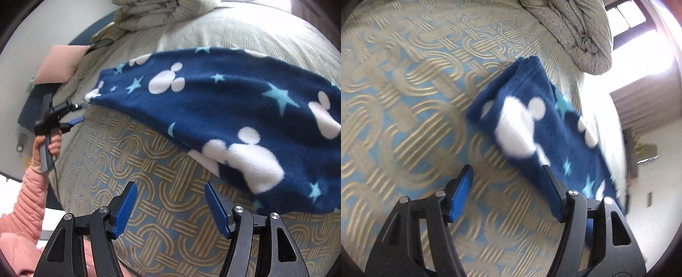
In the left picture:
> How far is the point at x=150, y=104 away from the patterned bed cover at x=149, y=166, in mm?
110mm.
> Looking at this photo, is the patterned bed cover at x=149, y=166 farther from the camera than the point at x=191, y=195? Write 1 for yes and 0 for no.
1
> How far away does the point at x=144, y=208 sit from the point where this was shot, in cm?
19.1cm.
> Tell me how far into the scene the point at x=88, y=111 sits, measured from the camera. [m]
0.377m.
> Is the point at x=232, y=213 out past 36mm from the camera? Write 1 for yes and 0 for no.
1
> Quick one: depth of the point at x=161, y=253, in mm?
155mm.
